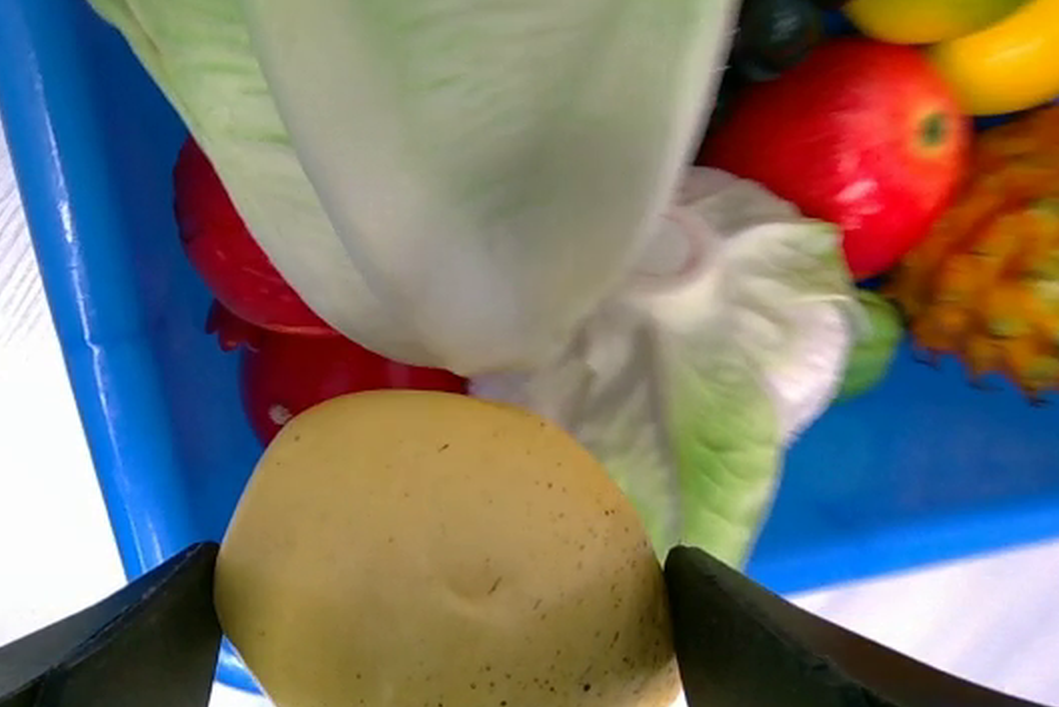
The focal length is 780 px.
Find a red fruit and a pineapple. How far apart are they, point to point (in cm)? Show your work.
Red fruit: pixel (843, 133), depth ~ 23.4 cm
Pineapple: pixel (1021, 261), depth ~ 25.1 cm
Offset across the image ~ 7.5 cm
Depth offset = 25.1 - 23.4 = 1.7 cm
Distance = sqrt(offset across the image**2 + depth offset**2) = sqrt(7.5**2 + 1.7**2) = 7.7 cm
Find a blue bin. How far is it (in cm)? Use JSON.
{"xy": [123, 385], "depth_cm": 16.8}
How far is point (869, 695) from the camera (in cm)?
8.0
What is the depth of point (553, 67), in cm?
10.2
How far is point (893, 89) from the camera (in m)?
0.233
